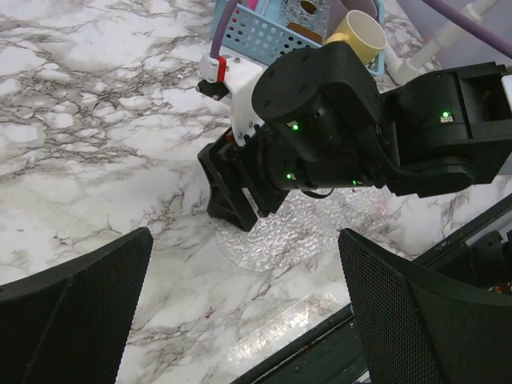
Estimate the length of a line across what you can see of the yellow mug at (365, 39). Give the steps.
Actual size ~ 8.4 cm
Edges: (339, 25), (383, 49)
Size in the image = sqrt((383 - 339)**2 + (49 - 25)**2) = 50 px
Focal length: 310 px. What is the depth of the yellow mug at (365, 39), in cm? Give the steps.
Distance from the camera = focal length * actual size / size in the image = 310 * 8.4 / 50 = 52.1 cm
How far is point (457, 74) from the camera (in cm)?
21.4
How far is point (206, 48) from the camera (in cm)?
50.3
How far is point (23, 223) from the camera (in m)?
0.325
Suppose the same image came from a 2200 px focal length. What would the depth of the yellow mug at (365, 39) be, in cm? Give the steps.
Distance from the camera = focal length * actual size / size in the image = 2200 * 8.4 / 50 = 369.6 cm
